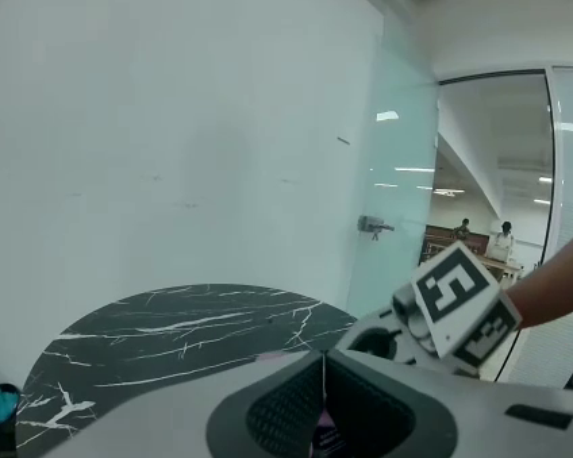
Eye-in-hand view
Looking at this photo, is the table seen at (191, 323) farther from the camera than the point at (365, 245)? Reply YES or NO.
NO
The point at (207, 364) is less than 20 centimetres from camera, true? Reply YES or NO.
NO
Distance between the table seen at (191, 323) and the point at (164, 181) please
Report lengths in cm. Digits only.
46.3
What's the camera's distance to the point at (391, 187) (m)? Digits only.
1.157
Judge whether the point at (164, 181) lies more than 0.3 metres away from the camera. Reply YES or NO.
YES
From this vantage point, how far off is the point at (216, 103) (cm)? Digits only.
69.5
